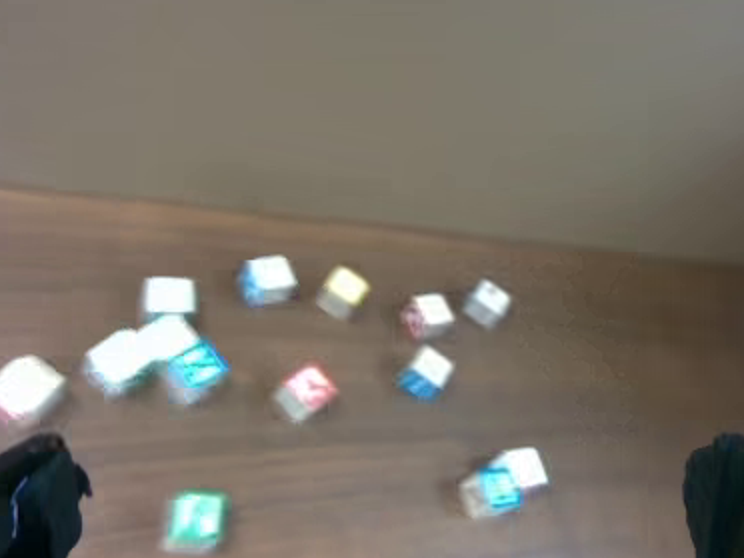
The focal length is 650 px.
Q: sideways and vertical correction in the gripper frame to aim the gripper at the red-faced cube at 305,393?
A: Left: 0.067 m, down: 0.252 m
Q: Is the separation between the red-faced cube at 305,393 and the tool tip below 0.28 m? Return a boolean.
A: False
